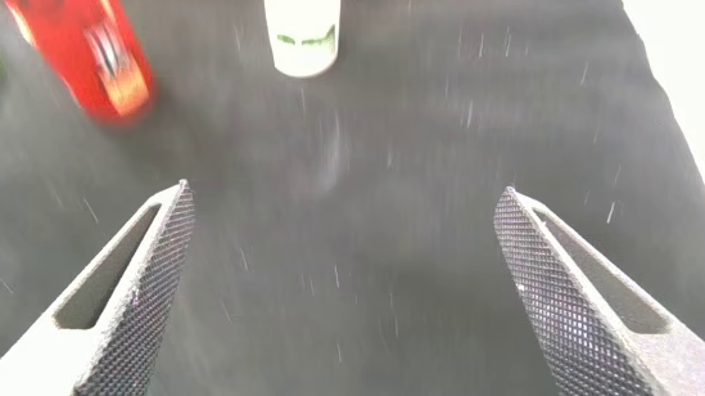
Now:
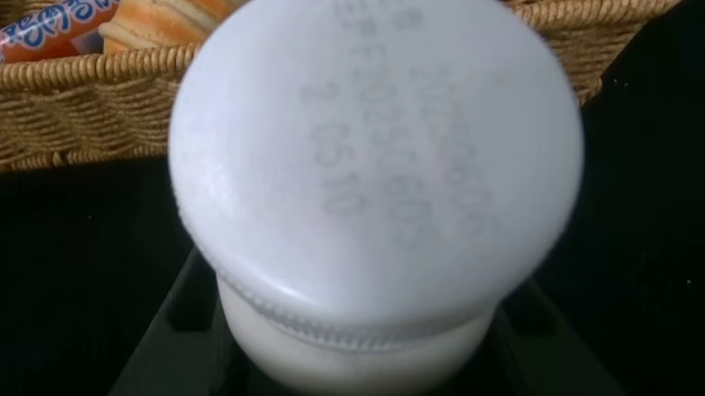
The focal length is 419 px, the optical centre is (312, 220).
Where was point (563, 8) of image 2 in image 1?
out of view
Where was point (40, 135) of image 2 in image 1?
out of view
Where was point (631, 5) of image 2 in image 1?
out of view
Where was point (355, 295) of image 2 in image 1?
out of view
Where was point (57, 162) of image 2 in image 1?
out of view
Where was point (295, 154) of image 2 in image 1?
out of view
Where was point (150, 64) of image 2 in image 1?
out of view
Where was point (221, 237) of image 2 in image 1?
out of view
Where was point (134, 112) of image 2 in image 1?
out of view
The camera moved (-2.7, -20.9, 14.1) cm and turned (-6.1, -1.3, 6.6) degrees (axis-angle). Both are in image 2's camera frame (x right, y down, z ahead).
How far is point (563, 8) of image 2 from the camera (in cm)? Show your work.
In image 1: out of view, so can't triangulate
Depth ~ 14.0 cm
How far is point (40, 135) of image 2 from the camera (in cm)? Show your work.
In image 1: out of view, so can't triangulate
Depth ~ 19.1 cm
